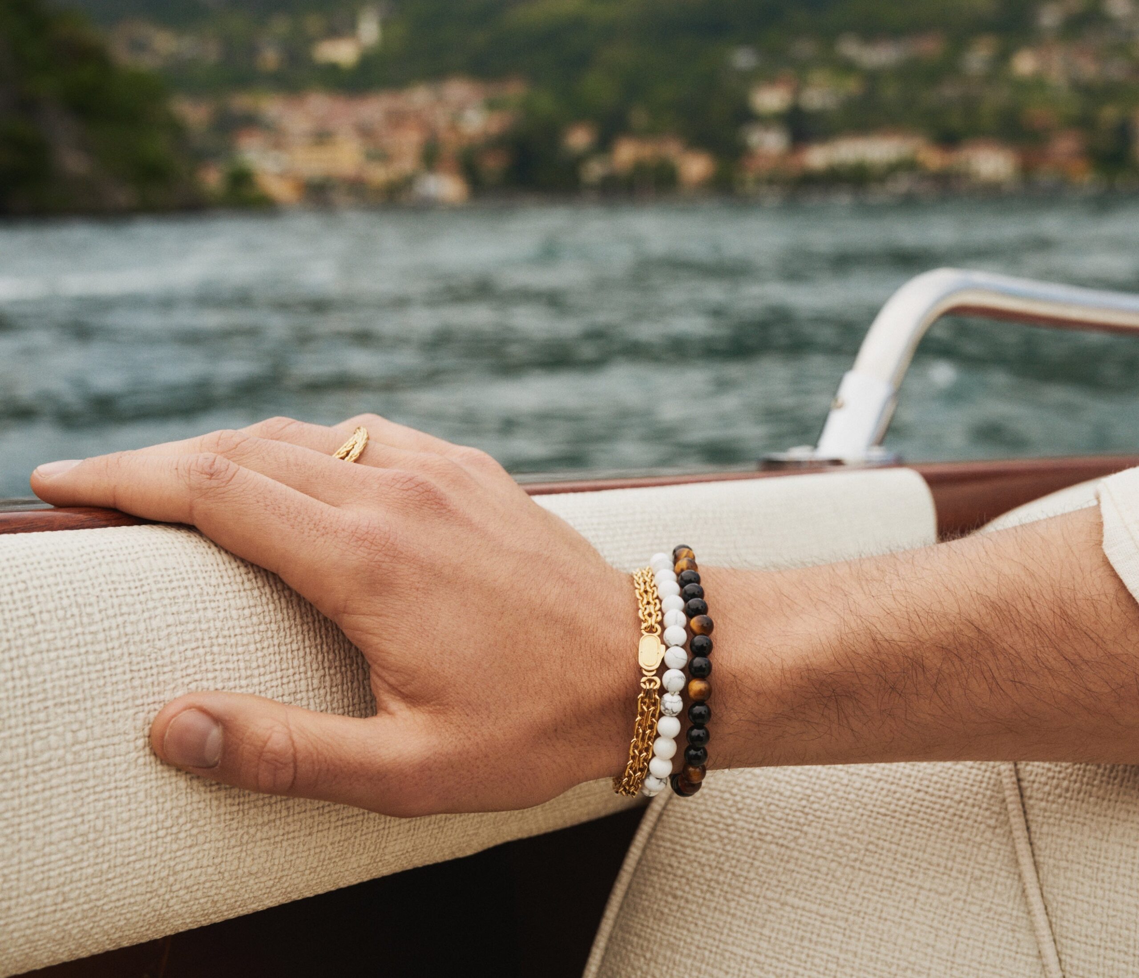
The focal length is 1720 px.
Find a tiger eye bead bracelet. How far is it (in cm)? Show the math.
Position in the image: (696, 674)
Opposite edges: (692, 548), (694, 792)
Apparent span = √((694 − 692)² + (792 − 548)²) = 244 px
Physical span ≈ 6.7 cm
Distance from the camera = focal length × physical span / apparent span = 1720 × 6.7 / 244 = 47.2 cm
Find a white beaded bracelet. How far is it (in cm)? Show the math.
Position in the image: (669, 677)
Opposite edges: (660, 791), (666, 554)
Apparent span = √((666 − 660)² + (791 − 554)²) = 237 px
Physical span ≈ 6.4 cm
Distance from the camera = focal length × physical span / apparent span = 1720 × 6.4 / 237 = 46.4 cm
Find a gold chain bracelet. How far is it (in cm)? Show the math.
Position in the image: (647, 686)
Opposite edges: (633, 796), (652, 570)
Apparent span = √((652 − 633)² + (796 − 570)²) = 227 px
Physical span ≈ 6.2 cm
Distance from the camera = focal length × physical span / apparent span = 1720 × 6.2 / 227 = 47.0 cm
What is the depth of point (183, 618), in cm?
43.4
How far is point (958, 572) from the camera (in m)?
0.482
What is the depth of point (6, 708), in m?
0.407
